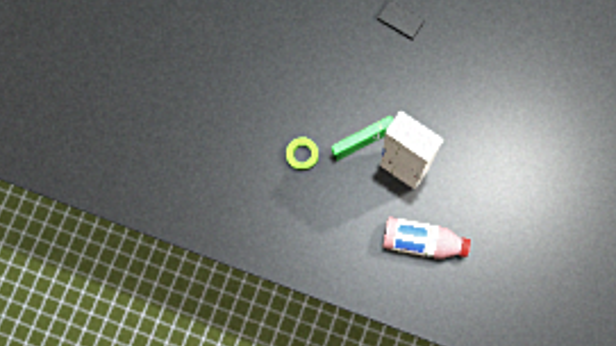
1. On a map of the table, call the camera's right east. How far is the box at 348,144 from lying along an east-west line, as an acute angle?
approx. 27°
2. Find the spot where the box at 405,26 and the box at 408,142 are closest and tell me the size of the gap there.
approx. 19.8 cm
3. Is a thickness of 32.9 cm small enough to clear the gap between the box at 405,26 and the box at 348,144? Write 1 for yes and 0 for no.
0
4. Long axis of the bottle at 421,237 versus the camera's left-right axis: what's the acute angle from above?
approx. 12°
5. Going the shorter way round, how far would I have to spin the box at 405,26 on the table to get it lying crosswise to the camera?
approx. 33°
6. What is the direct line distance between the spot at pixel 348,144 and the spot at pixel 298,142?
approx. 9.4 cm
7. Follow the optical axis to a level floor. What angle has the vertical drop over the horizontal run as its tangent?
approx. 78°
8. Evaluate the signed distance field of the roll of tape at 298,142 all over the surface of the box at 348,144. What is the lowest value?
approx. 2.4 cm
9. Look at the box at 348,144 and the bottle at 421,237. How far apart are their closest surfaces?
approx. 12.8 cm
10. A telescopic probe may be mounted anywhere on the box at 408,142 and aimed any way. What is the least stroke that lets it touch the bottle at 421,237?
approx. 5.8 cm
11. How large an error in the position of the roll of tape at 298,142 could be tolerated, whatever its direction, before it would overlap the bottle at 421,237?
approx. 15.4 cm
